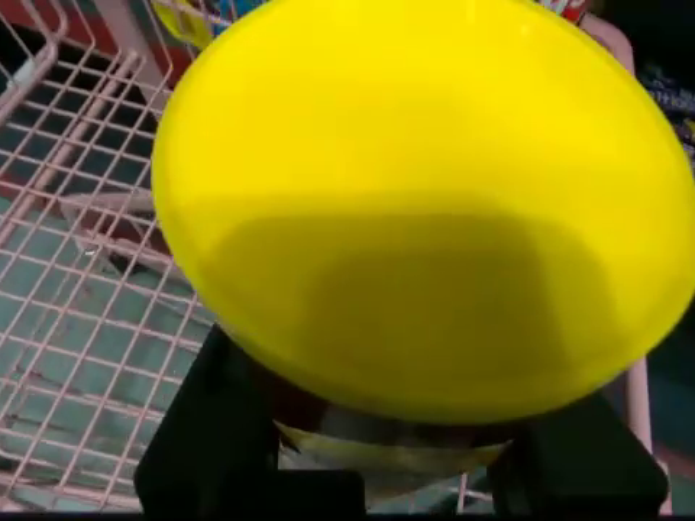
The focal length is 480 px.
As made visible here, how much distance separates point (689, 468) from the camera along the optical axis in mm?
815

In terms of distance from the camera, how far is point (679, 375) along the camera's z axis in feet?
2.893

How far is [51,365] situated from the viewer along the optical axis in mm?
818

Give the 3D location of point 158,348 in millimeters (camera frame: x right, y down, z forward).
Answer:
(-348, 162, 854)

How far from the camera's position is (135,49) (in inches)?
16.33

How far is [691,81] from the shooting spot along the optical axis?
23.05 inches

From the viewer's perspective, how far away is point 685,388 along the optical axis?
87.2 centimetres

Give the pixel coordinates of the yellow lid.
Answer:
[430, 203]

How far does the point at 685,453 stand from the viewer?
0.824 metres

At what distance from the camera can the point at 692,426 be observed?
2.778 feet
